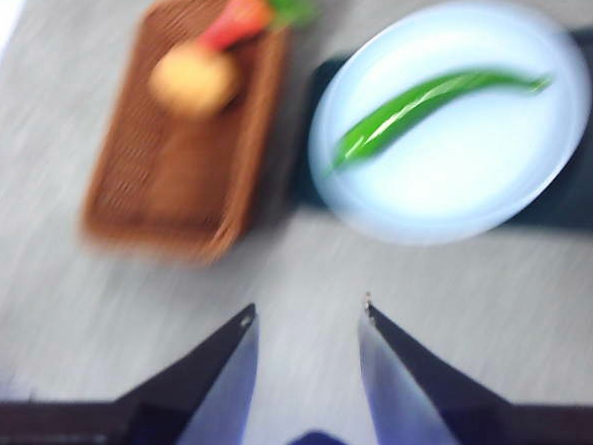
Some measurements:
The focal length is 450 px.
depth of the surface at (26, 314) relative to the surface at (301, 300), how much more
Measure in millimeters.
about 166 millimeters
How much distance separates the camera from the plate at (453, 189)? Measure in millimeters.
about 340 millimeters
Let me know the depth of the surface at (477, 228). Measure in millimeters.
about 331 millimeters
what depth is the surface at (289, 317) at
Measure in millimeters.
about 381 millimeters
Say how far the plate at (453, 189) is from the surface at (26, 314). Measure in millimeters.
about 501 millimeters
